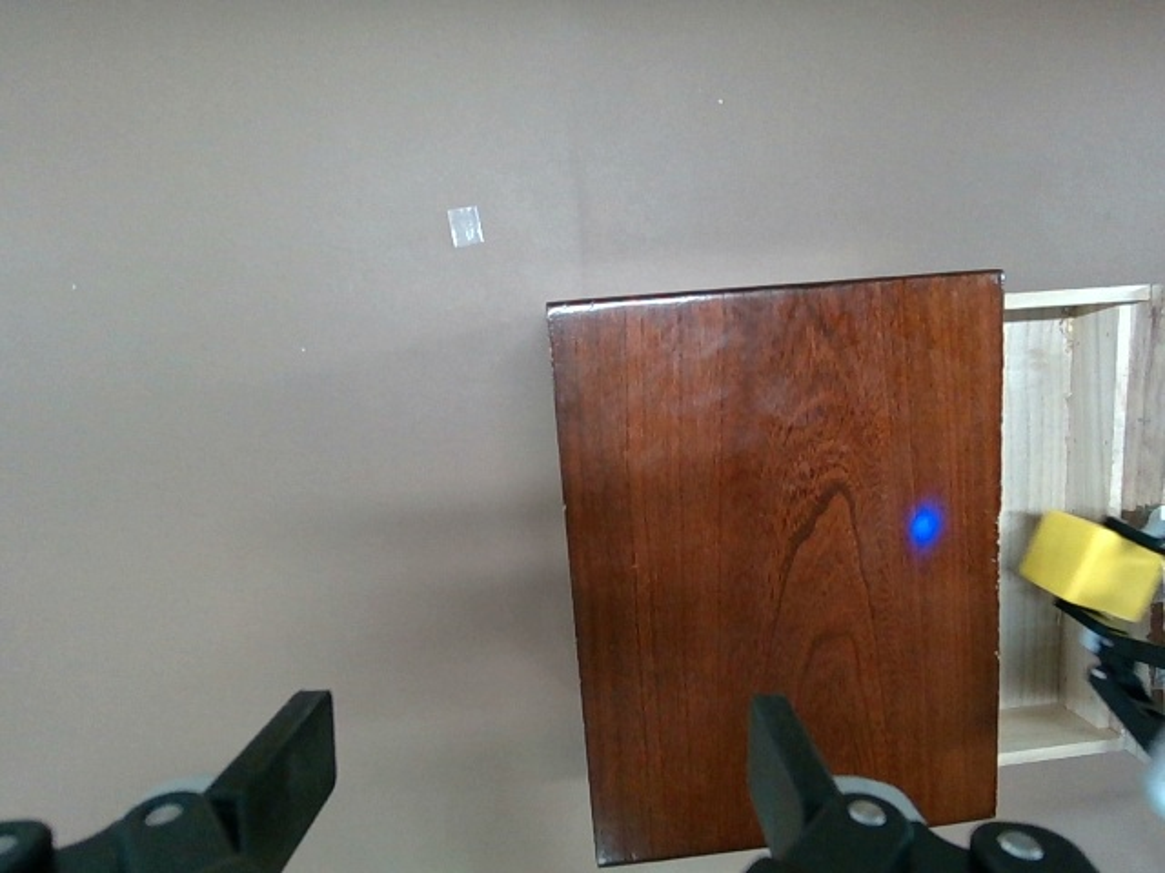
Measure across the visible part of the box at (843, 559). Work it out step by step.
Actual size ≈ 25.2 cm
Opposite edges: (572, 584), (996, 546)
Size in pixels = √((996 - 572)² + (584 - 546)²) = 426 px
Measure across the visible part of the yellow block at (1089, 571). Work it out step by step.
Actual size ≈ 5.4 cm
Opposite edges: (1076, 604), (1108, 528)
Size in pixels = √((1108 - 1076)² + (604 - 528)²) = 82 px
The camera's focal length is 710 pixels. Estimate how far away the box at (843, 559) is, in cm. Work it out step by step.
Distance = focal length × actual size / size in pixels = 710 × 25.2 / 426 = 42.0 cm
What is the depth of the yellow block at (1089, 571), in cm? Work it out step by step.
Distance = focal length × actual size / size in pixels = 710 × 5.4 / 82 = 46.8 cm
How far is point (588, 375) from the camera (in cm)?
38.4
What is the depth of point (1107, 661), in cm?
48.7
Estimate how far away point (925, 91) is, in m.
0.57
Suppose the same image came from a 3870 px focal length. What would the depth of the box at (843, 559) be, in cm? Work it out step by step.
Distance = focal length × actual size / size in pixels = 3870 × 25.2 / 426 = 228.9 cm
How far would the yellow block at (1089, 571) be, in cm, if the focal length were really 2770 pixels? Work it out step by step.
Distance = focal length × actual size / size in pixels = 2770 × 5.4 / 82 = 182.4 cm
